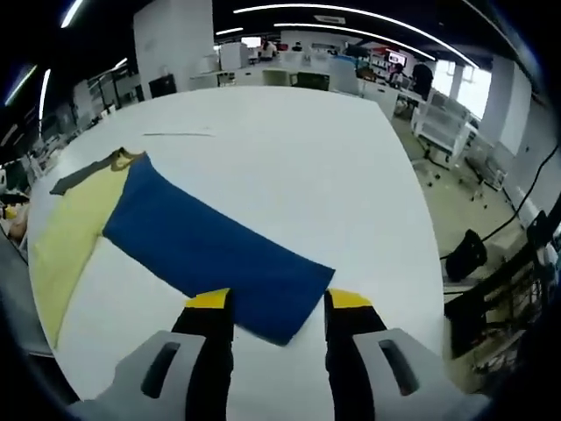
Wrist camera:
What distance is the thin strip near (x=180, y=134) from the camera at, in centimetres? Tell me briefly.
40.6 centimeters, roughly.
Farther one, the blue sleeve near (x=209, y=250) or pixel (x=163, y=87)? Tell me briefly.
The farther one is pixel (x=163, y=87).
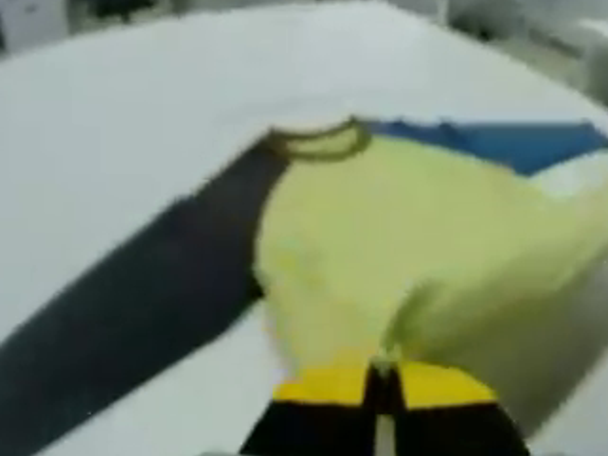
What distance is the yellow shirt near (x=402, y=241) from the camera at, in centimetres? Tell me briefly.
35.1 centimeters, roughly.
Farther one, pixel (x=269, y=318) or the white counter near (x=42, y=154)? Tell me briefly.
The farther one is the white counter near (x=42, y=154).
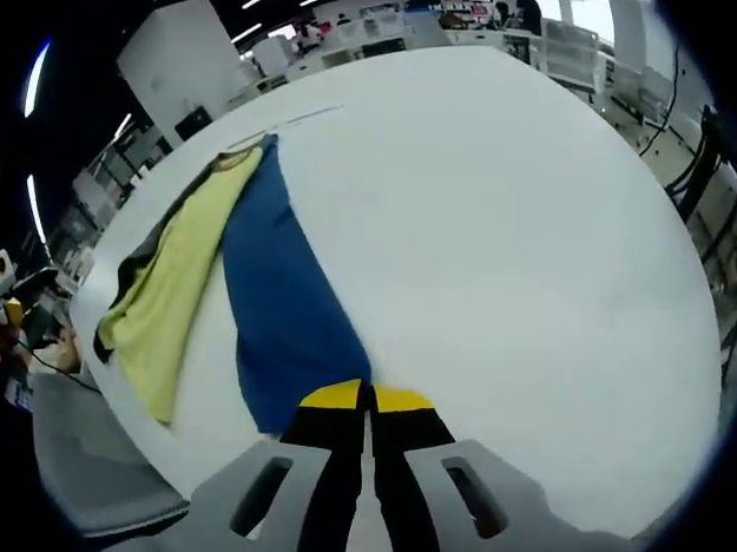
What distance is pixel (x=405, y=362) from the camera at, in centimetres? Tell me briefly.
12.6 centimeters, roughly.
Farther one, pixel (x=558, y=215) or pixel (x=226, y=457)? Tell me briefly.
The farther one is pixel (x=558, y=215).
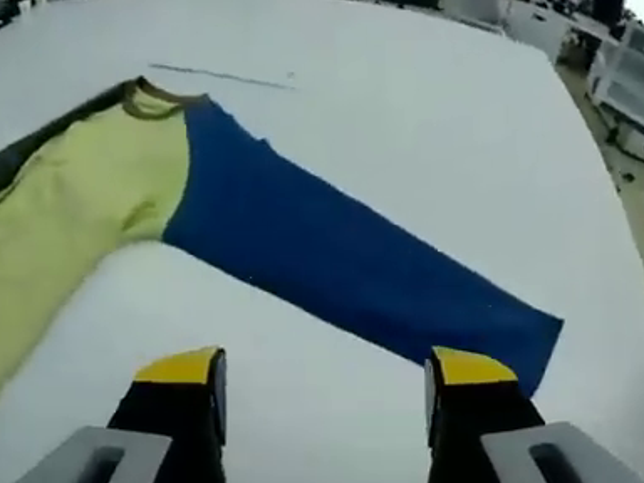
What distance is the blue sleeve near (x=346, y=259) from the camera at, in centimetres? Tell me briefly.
26.7 centimeters, roughly.
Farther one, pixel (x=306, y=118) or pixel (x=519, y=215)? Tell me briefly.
The farther one is pixel (x=306, y=118).
